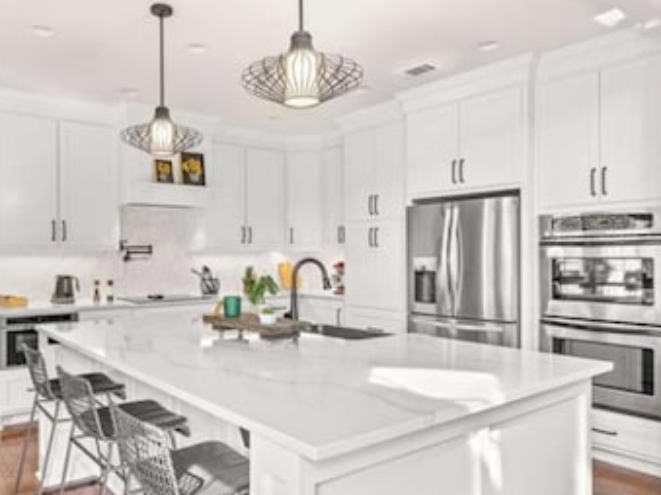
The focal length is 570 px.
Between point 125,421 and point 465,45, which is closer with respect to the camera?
point 125,421

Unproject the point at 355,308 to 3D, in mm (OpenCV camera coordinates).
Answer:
(195, 546, 5078)

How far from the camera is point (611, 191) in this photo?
3.55 meters

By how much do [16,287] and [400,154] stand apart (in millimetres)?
3361

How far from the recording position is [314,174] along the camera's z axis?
5902 millimetres

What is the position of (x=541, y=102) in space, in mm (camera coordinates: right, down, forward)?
(1303, -916, 3887)

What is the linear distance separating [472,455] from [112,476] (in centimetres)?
209

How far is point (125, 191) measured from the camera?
4.66 m

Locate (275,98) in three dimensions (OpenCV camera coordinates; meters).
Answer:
(-0.22, -0.56, 2.16)

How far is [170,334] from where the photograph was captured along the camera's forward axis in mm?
2614

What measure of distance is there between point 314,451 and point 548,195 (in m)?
3.05

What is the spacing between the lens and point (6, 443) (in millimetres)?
3562

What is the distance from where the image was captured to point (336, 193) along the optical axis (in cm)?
573

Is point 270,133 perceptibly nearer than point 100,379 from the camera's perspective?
No

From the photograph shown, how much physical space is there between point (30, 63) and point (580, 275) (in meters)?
3.71

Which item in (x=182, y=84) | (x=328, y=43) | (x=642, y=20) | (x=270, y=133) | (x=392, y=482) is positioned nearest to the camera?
(x=392, y=482)

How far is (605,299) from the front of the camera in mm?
3555

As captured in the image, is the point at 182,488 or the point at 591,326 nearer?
the point at 182,488

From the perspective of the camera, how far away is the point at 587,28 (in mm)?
3409

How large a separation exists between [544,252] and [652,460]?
131 cm

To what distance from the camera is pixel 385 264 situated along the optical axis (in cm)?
483

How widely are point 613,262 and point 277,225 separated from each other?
3.17 meters

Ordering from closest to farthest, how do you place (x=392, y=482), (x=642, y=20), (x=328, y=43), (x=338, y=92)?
(x=392, y=482) → (x=338, y=92) → (x=642, y=20) → (x=328, y=43)
